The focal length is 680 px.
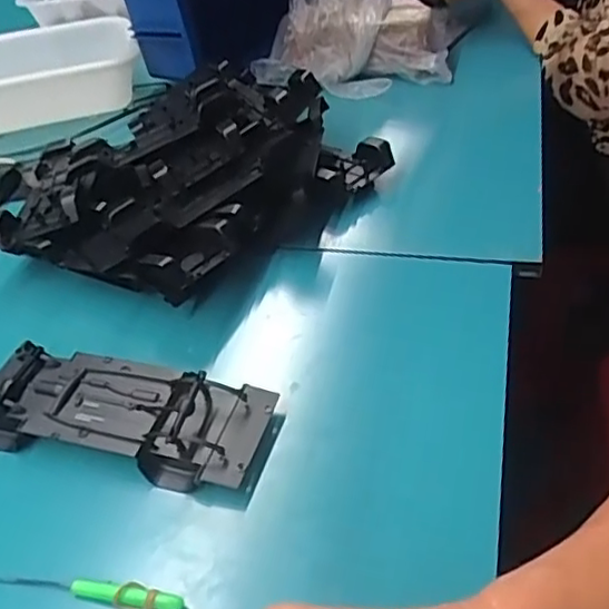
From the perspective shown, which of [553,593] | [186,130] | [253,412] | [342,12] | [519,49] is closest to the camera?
[553,593]

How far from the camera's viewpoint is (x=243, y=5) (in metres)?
0.846

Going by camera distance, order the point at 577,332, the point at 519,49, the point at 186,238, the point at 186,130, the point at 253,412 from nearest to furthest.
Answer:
the point at 253,412 < the point at 186,238 < the point at 186,130 < the point at 519,49 < the point at 577,332

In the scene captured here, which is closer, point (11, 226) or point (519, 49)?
point (11, 226)

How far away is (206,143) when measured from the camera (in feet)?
1.921

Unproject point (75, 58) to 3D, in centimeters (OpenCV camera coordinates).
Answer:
(-28.3, -30.4, 85.0)

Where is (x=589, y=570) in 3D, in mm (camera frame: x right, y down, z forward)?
(115, 107, 274)

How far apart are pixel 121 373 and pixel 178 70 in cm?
47.8

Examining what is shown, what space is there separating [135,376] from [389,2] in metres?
0.621

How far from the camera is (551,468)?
2.656 ft

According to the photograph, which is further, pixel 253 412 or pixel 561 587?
pixel 253 412

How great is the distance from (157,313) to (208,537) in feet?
0.670

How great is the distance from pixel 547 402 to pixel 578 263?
0.299 m

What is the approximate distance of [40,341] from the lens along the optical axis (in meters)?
0.531

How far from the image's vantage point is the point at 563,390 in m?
0.817

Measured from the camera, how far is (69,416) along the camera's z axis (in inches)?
17.53

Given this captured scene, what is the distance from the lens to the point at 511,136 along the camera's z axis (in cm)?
85.7

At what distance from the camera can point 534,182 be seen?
882mm

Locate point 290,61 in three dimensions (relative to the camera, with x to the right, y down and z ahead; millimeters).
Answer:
(-17, -292, 815)

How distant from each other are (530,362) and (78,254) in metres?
0.877

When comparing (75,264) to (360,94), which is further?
(360,94)

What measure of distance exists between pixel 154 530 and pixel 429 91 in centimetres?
61.7

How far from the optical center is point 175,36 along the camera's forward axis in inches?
30.64
